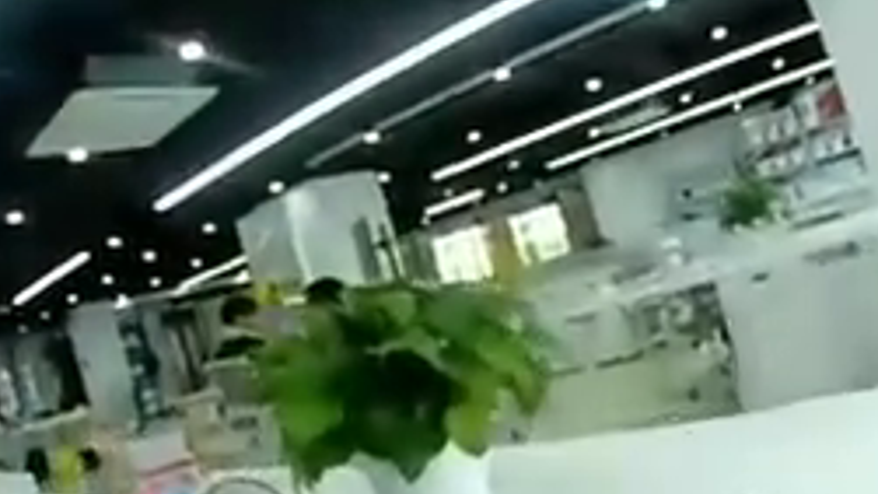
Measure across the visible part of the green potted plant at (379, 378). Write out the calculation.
Physical span ≈ 24.2 cm
Edge pixels: (288, 337), (491, 430)
Apparent span = sqrt((491 - 288)^2 + (430 - 337)^2) = 223 px
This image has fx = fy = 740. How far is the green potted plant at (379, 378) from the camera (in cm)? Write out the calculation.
Depth = focal length * physical span / apparent span = 740 * 24.2 / 223 = 80.3 cm
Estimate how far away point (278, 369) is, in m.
0.79
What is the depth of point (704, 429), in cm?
92.2
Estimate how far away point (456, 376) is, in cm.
76.6
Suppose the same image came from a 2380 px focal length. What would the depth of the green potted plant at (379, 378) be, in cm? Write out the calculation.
Depth = focal length * physical span / apparent span = 2380 * 24.2 / 223 = 258.3 cm
